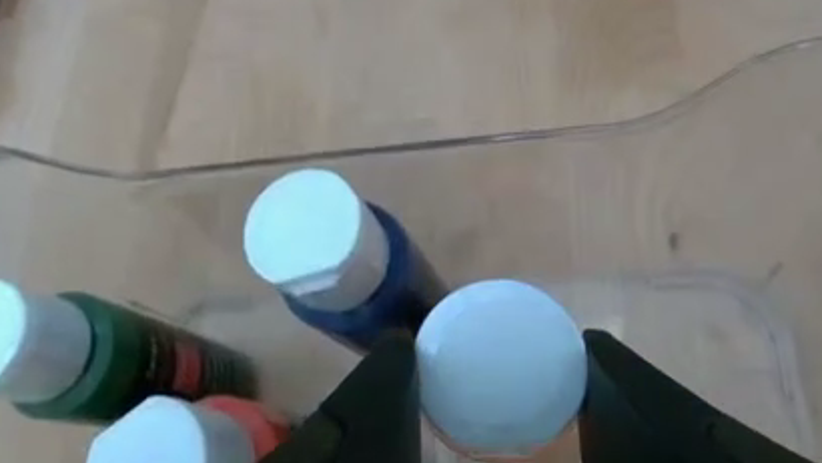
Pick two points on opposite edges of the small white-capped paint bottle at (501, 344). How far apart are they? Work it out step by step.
Actual span ≈ 2.6 cm
Endpoints: (501, 281), (501, 461)
Apparent span = 461 − 281 = 180 px
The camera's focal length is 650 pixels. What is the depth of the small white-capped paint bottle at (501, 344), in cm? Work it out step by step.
Distance = focal length × actual span / apparent span = 650 × 2.6 / 180 = 9.4 cm
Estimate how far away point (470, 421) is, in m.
0.091
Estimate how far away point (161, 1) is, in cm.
30.7
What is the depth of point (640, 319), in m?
0.208
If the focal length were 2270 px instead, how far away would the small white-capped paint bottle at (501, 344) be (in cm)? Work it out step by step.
Distance = focal length × actual span / apparent span = 2270 × 2.6 / 180 = 32.8 cm
